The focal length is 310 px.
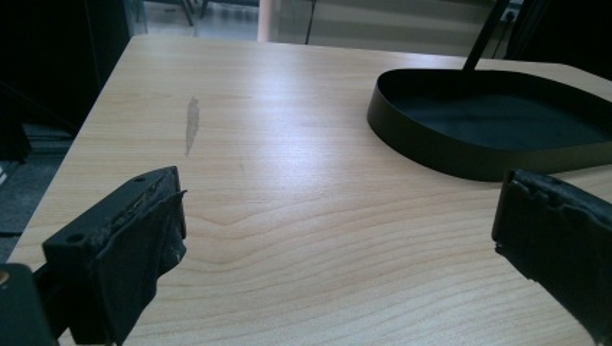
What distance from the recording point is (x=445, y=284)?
157 mm

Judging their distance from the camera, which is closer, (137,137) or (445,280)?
(445,280)

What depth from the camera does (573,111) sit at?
0.37 meters

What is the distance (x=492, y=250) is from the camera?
182mm

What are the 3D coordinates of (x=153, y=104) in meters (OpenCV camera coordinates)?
(-0.122, -0.055, 0.252)

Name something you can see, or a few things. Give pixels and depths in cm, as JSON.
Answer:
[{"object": "tray", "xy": [432, 147], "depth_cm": 23.5}]

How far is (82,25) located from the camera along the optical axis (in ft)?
3.32

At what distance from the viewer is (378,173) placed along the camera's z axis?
0.748ft

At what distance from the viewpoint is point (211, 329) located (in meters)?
0.12

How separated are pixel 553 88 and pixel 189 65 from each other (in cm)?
43.3

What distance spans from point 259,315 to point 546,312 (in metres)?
0.14

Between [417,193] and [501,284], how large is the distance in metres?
0.07

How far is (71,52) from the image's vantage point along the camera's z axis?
105.6 centimetres

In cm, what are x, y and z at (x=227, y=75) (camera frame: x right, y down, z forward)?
(-8.1, -10.2, 32.8)

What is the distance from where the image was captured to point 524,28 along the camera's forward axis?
139.4cm

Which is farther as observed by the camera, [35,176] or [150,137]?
[35,176]

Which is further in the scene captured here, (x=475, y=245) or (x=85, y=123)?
(x=85, y=123)

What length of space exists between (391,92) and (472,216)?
160 millimetres
